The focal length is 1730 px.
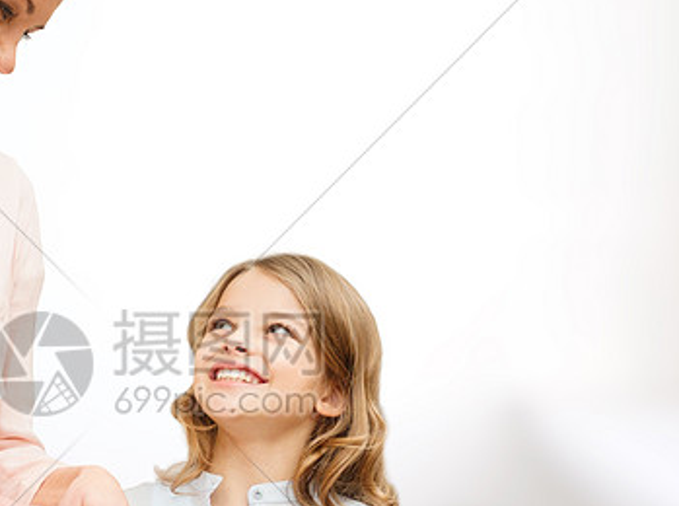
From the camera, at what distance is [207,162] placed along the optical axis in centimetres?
214

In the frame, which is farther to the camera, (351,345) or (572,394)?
(572,394)

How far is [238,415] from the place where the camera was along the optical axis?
1.61 meters

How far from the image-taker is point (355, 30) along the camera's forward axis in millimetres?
2264

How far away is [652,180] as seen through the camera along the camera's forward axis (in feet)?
7.81

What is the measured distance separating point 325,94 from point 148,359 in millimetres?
648

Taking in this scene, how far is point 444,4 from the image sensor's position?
230 cm

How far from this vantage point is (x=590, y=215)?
235 cm

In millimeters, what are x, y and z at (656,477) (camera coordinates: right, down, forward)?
(424, 303, 2368)

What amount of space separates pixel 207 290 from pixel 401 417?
0.40m

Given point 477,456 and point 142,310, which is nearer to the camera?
point 142,310

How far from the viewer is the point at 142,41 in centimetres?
215

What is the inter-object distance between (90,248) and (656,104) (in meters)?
0.82

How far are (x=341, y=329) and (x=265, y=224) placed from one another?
464 mm

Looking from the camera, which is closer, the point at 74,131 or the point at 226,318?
the point at 226,318

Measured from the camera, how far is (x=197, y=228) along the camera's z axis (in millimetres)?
2088

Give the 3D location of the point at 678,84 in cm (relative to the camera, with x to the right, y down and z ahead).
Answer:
(45, -22, 241)

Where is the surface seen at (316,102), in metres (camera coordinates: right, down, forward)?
(-0.03, -0.19, 2.23)

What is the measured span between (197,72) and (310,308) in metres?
0.59

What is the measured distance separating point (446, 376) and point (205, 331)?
2.13 ft

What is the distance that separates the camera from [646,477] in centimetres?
236
